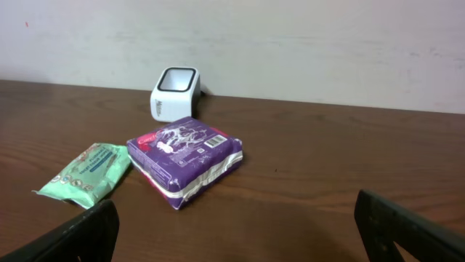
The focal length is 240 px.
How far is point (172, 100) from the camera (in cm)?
46.9
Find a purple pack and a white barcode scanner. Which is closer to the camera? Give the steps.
Purple pack: pixel (186, 153), depth: about 31.0 cm
White barcode scanner: pixel (175, 97), depth: about 46.8 cm
Comparison: 31.0 < 46.8
Answer: purple pack
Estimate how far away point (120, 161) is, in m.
0.348
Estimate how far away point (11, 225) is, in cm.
28.2
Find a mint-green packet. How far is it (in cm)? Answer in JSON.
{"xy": [89, 177], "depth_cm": 31.4}
